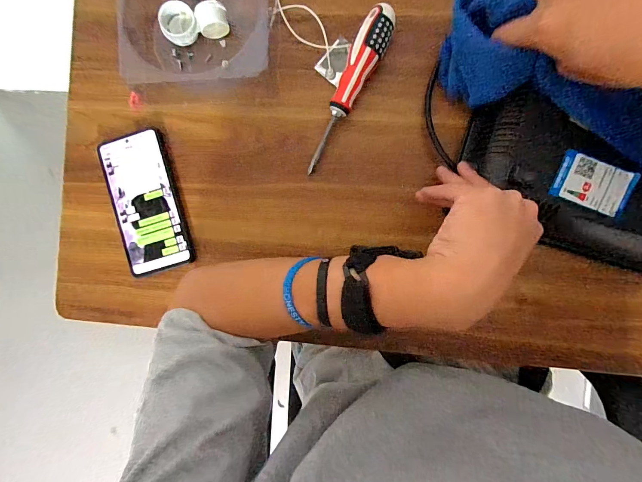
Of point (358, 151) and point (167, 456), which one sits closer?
point (167, 456)

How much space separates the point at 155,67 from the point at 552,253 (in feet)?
1.569

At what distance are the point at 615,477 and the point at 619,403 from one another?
27.5 cm

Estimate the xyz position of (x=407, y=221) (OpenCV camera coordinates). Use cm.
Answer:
(9.9, -2.2, 35.7)

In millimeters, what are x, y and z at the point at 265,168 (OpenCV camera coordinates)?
(-65, -86, 372)

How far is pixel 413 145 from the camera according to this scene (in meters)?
0.351

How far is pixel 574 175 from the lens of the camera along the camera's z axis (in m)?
0.290

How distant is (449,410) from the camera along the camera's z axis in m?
0.328

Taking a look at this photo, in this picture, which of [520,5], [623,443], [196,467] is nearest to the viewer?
[196,467]

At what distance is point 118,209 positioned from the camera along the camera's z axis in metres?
0.370

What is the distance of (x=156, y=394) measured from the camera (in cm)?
23.4

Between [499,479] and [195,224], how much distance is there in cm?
37.0

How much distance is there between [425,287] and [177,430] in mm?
197

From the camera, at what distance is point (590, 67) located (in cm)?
22.7

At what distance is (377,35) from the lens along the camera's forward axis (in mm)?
322

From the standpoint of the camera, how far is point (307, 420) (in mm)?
284

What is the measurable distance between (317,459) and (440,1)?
17.95 inches

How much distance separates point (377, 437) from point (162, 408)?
17.5 cm

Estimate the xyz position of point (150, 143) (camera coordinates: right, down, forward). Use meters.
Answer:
(-0.197, -0.112, 0.364)

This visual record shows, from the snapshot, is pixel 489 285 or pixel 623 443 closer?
pixel 489 285

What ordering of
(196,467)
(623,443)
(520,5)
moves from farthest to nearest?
(623,443) > (520,5) > (196,467)

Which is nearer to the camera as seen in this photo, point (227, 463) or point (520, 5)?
point (227, 463)

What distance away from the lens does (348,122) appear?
1.141 ft
